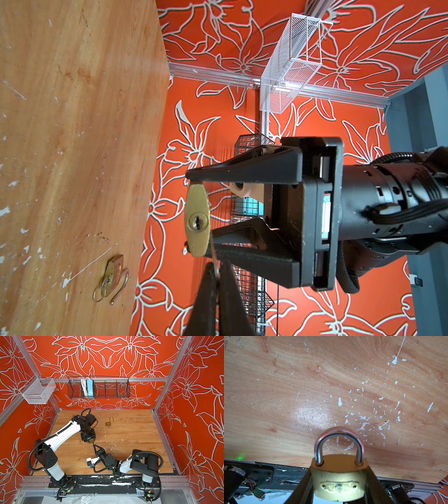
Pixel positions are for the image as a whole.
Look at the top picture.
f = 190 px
Q1. From this vantage point, how far off is the spot at pixel (328, 231)?
A1. around 128 millimetres

Q2. Is the separation between the spot at pixel (341, 102) and the camera under 2000 millimetres? Answer yes or no.
A2. yes

Q3. whether the spot at pixel (36, 155) is farther from the viewer than the spot at pixel (277, 296)
Answer yes or no.
A3. no

Q4. How far from the camera would you say the spot at pixel (37, 32) is?
A4. around 158 millimetres

Q5. camera to the spot at pixel (36, 293) distance pls
A5. around 193 millimetres

